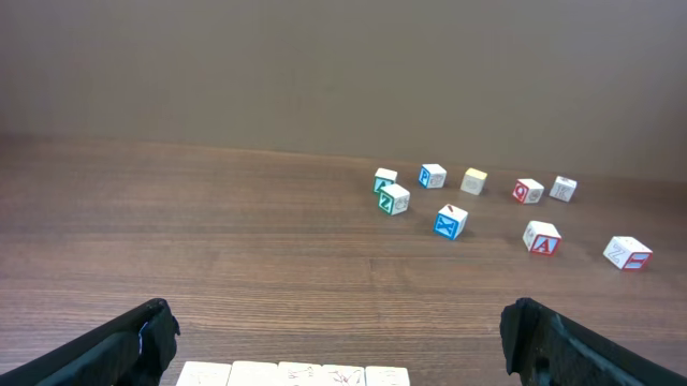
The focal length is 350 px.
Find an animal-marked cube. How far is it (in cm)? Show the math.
Pixel: (628, 253)
Edges: (618, 266), (637, 240)
Apparent span = sqrt((637 - 618)^2 + (266 - 240)^2) = 32 px
Actual span: about 4.0 cm
Depth = focal length * actual span / apparent span = 350 * 4.0 / 32 = 43.8 cm
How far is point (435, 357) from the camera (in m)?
0.288
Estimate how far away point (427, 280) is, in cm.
36.9
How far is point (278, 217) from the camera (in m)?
0.438
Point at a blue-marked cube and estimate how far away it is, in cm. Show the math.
Pixel: (452, 218)
Edges: (444, 236), (456, 208)
Apparent span = sqrt((456 - 444)^2 + (236 - 208)^2) = 30 px
Actual span: about 4.0 cm
Depth = focal length * actual span / apparent span = 350 * 4.0 / 30 = 46.7 cm
